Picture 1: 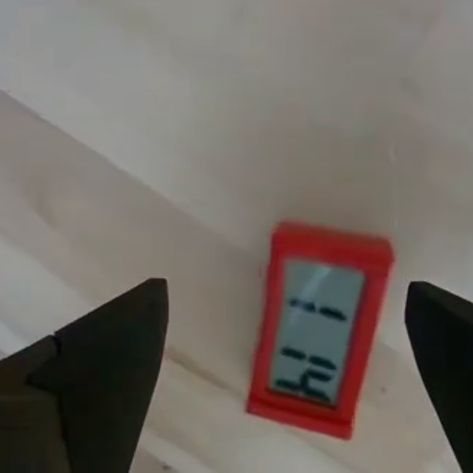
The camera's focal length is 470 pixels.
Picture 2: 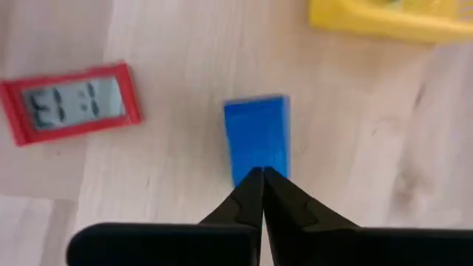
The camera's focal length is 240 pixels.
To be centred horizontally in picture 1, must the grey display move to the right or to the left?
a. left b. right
a
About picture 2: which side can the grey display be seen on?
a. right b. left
b
